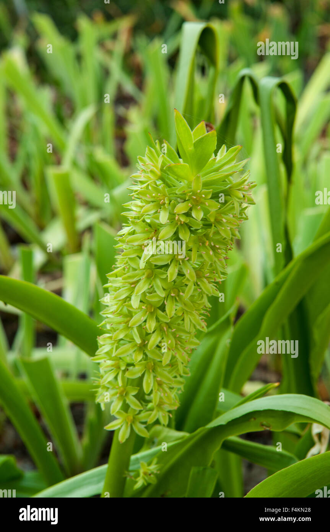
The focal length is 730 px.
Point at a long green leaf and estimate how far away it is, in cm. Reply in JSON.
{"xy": [54, 411], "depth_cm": 69.7}
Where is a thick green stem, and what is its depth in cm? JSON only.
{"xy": [118, 465], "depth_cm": 52.1}
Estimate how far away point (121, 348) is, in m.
0.466
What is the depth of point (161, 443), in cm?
55.7
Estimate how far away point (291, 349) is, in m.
0.663
